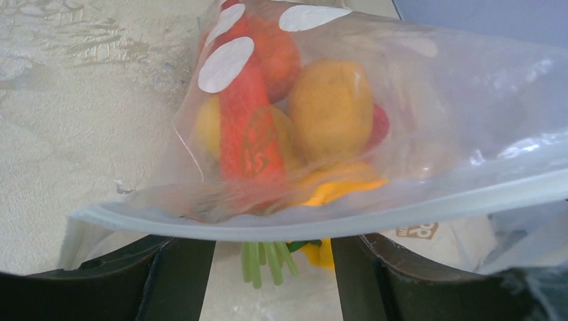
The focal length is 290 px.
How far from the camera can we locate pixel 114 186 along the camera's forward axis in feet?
0.687

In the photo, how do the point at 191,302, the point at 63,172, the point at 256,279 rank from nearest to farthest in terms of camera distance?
1. the point at 191,302
2. the point at 63,172
3. the point at 256,279

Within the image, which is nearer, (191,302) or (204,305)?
(191,302)

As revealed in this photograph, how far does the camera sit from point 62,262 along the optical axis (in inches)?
7.30

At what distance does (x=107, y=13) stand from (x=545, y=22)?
19.62 inches

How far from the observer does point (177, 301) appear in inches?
3.65

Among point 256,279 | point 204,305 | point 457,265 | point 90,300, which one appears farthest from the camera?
point 457,265

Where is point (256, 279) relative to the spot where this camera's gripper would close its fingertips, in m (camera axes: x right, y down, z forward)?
(-0.019, 0.074, 0.093)

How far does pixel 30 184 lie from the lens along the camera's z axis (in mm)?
186

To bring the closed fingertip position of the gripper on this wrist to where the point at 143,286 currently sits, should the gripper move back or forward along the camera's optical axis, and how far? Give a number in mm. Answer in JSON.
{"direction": "back", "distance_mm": 78}

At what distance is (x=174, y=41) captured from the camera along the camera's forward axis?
10.15 inches

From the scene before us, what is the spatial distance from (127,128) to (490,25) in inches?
19.14

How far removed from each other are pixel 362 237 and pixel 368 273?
20 millimetres

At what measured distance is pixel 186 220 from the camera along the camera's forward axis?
115mm

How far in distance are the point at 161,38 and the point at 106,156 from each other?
0.376ft

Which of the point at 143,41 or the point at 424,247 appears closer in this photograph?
the point at 143,41

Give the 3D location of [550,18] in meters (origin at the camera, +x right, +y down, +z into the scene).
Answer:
(0.332, -0.181, 0.361)

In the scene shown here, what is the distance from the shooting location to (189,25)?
10.59 inches

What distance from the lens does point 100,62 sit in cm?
22.4

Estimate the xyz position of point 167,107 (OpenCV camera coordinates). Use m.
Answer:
(-0.100, -0.046, 0.241)

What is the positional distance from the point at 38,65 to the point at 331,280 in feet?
0.972

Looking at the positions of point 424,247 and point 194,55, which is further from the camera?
point 424,247

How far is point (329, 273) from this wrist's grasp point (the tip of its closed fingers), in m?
0.162

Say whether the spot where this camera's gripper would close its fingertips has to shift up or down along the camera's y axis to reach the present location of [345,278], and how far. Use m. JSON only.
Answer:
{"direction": "down", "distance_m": 0.019}

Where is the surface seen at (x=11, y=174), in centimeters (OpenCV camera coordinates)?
(-17.7, 0.8, 18.3)

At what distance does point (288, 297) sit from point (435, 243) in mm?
218

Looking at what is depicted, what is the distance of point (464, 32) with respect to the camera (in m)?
0.433
